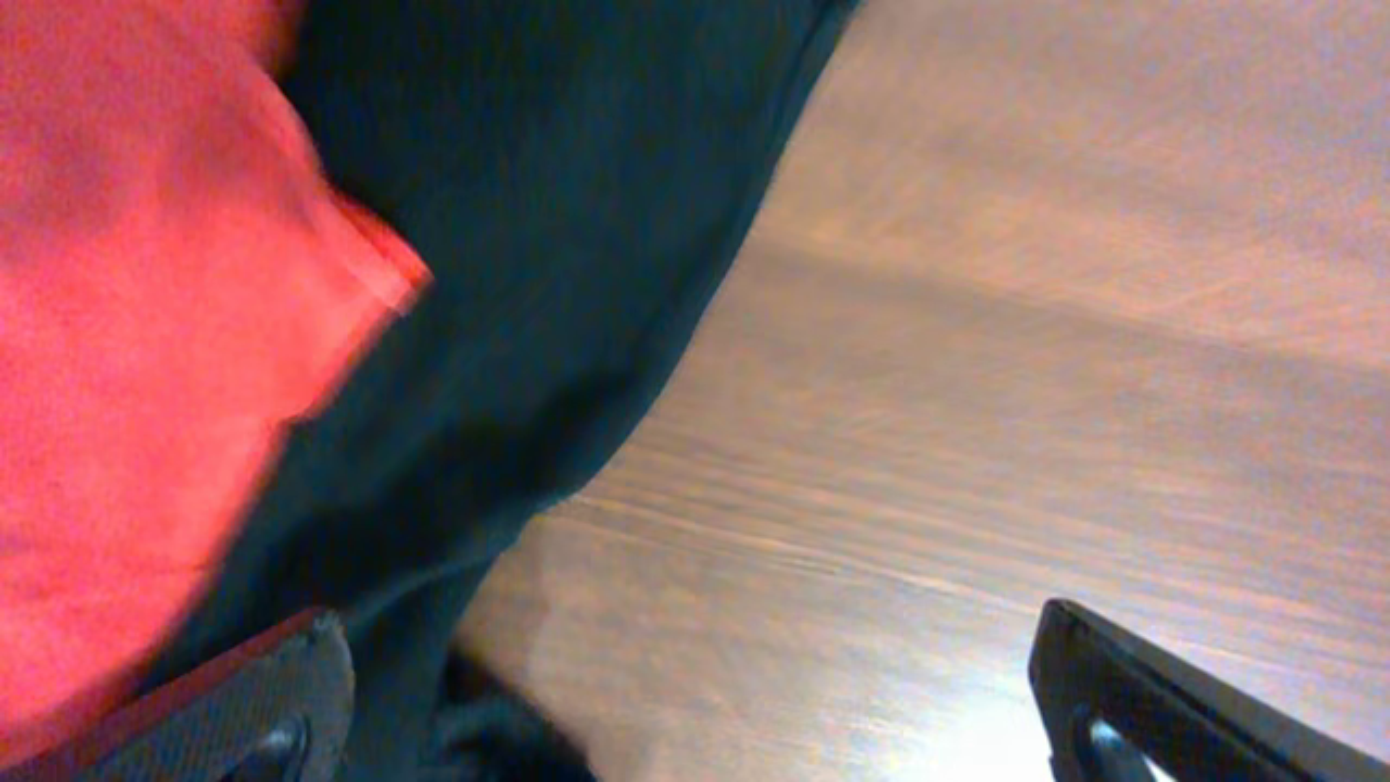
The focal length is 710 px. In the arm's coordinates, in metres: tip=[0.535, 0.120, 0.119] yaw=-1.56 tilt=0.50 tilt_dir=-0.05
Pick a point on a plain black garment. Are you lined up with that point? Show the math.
Plain black garment: pixel (557, 131)
Going straight down, the gripper lands at: (681, 514)
Offset right in the image ≈ -0.039 m
Offset up in the image ≈ 0.117 m
Image right, in the arm's axes = (cos(yaw), sin(yaw)) = (cos(-1.56), sin(-1.56)) = (0.011, -1.000)
Image up, in the arm's axes = (-sin(yaw), cos(yaw)) = (1.000, 0.011)
Move = offset right × image right + offset up × image up = -0.039 × (0.011, -1.000) + 0.117 × (1.000, 0.011) = (0.117, 0.040) m
New position = tip + move = (0.535, 0.120) + (0.117, 0.040) = (0.652, 0.160) m
Distance to move = √(0.117² + 0.040²) = 0.124 m
Lined up (within 0.02 m)? 0.124 ≥ 0.02, so no
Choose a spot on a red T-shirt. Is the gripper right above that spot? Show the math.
Red T-shirt: pixel (205, 283)
Going straight down, the gripper lands at: (681, 514)
Offset right in the image ≈ -0.131 m
Offset up in the image ≈ 0.066 m
Image right, in the arm's axes = (cos(yaw), sin(yaw)) = (cos(-1.56), sin(-1.56)) = (0.011, -1.000)
Image up, in the arm's axes = (-sin(yaw), cos(yaw)) = (1.000, 0.011)
Move = offset right × image right + offset up × image up = -0.131 × (0.011, -1.000) + 0.066 × (1.000, 0.011) = (0.065, 0.132) m
New position = tip + move = (0.535, 0.120) + (0.065, 0.132) = (0.600, 0.252) m
Distance to move = √(0.065² + 0.132²) = 0.147 m
Lined up (within 0.02 m)? 0.147 ≥ 0.02, so no
